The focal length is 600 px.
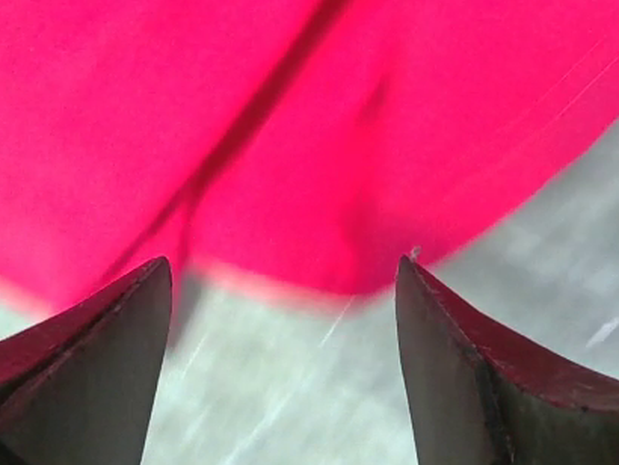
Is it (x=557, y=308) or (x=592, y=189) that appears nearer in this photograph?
(x=592, y=189)

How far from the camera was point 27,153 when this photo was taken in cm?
21.9

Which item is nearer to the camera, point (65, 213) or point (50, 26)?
point (50, 26)

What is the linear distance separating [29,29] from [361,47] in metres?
0.12

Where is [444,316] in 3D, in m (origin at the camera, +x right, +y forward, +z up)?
(0.023, 0.103, -0.014)

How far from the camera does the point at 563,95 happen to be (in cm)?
16.7

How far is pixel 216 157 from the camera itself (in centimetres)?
19.5

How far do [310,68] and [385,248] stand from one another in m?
0.07

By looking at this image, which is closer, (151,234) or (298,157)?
(298,157)

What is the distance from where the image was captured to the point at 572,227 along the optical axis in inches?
7.41

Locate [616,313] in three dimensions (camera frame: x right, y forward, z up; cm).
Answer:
(10.1, 19.8, -2.6)

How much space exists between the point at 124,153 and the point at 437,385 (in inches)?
5.62

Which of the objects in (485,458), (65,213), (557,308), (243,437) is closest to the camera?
(485,458)

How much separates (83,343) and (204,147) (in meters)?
0.11

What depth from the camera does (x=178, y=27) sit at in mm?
177

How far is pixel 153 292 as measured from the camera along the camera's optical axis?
0.428 feet

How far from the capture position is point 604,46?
0.16 m

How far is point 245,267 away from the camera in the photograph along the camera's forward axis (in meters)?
0.21

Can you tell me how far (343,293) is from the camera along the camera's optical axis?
216 mm

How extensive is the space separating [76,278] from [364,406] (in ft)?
0.42

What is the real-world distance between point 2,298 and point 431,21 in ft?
0.73

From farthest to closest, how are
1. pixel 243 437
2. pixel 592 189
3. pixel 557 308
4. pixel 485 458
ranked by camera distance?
pixel 243 437 > pixel 557 308 > pixel 592 189 > pixel 485 458

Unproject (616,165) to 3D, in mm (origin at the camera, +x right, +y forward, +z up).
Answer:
(92, 177, 20)
